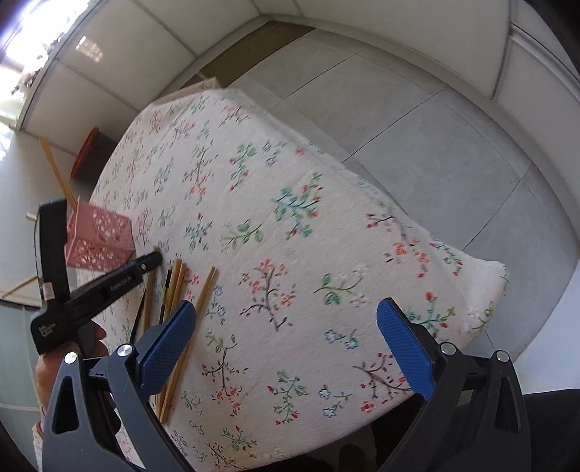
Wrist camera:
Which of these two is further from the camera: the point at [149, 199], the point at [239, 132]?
The point at [149, 199] is deeper.
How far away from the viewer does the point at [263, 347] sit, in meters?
Looks like 0.165m.
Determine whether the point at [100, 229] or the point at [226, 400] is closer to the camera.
The nearer one is the point at [226, 400].
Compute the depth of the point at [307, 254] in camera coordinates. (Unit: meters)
Around 0.169m.
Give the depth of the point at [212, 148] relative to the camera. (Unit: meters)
The depth is 0.244m.
